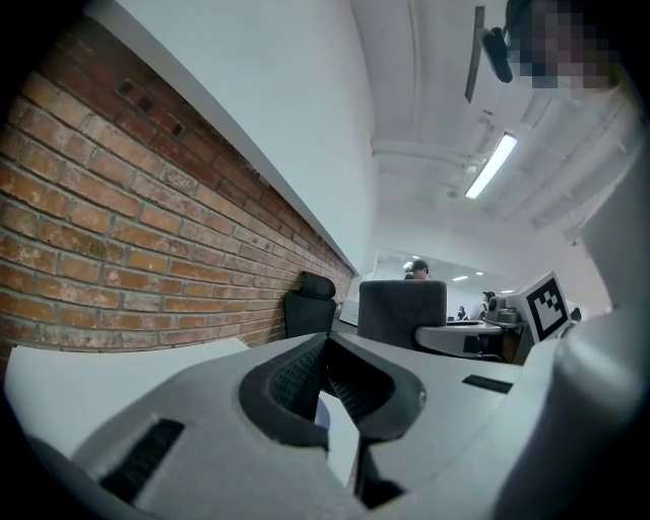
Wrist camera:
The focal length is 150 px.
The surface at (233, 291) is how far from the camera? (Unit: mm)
About 565 mm
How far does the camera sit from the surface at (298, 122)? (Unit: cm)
About 43.7 cm
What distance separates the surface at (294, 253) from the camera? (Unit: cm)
About 91.3 cm
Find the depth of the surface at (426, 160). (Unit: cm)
About 147.4 cm
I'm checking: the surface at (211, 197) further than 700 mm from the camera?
No
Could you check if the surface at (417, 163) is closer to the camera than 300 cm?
Yes
